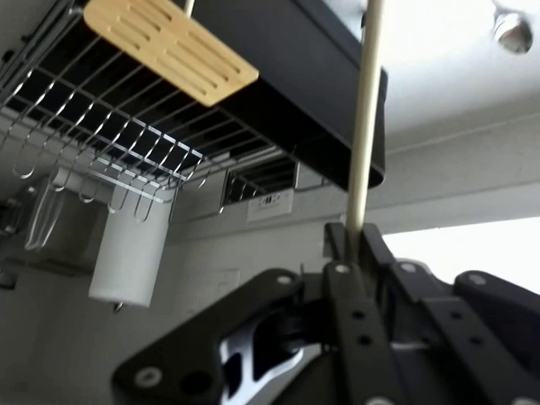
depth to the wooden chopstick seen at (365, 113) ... 5.7 in
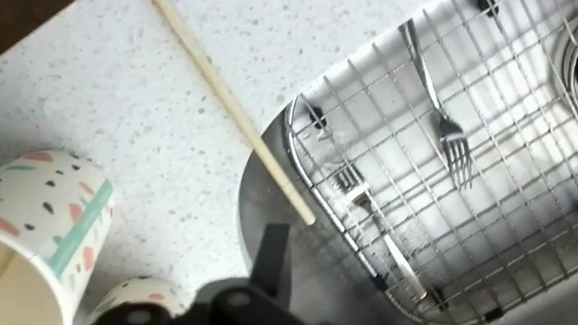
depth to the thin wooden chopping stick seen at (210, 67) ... 11.4 in
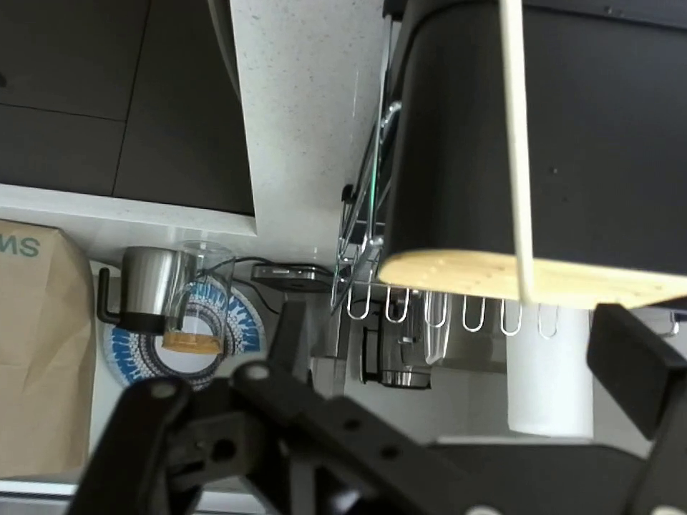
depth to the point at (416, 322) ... 44.6 in
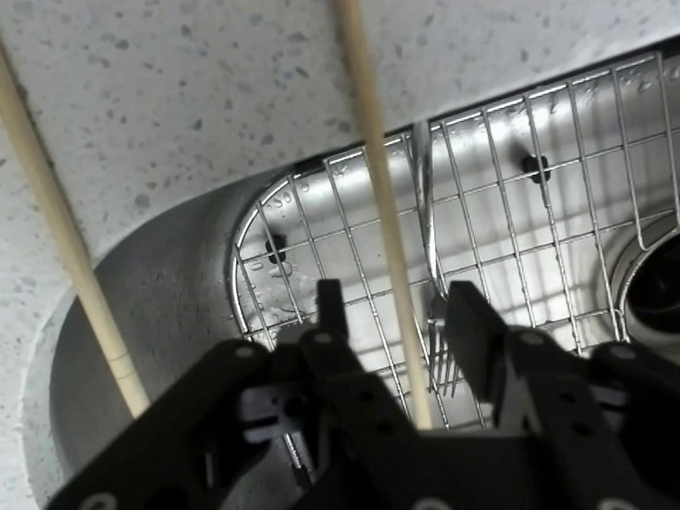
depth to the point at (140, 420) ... 3.7 in
